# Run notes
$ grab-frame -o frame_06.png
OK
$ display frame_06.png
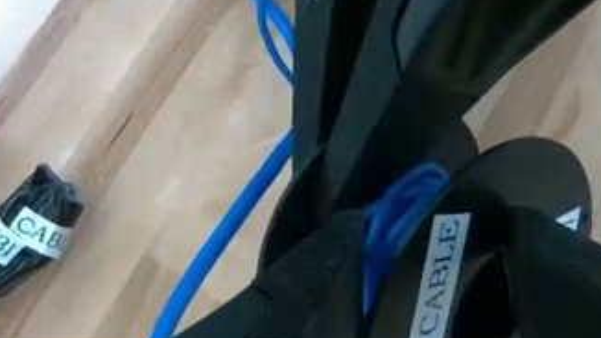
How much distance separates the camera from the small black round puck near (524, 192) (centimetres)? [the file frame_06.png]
11.0 cm
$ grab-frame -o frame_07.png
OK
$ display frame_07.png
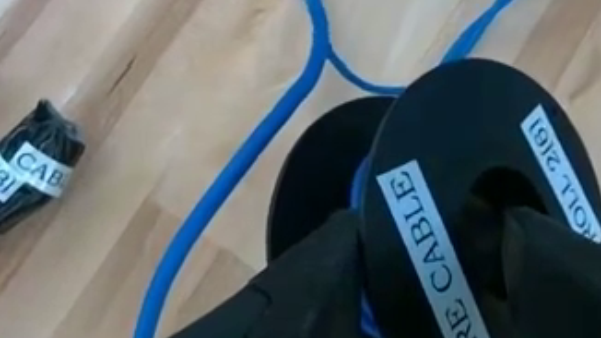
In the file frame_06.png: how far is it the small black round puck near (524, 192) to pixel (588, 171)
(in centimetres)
6.1 cm
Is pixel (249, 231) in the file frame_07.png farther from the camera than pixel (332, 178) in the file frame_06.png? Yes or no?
yes
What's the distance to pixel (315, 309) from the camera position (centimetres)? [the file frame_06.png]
7.0 cm
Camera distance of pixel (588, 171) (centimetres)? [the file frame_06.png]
15.8 cm
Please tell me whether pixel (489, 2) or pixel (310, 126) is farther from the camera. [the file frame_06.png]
pixel (310, 126)
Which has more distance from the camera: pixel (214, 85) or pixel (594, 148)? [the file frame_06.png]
pixel (214, 85)
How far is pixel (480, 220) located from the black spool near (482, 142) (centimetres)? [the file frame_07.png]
1.5 cm
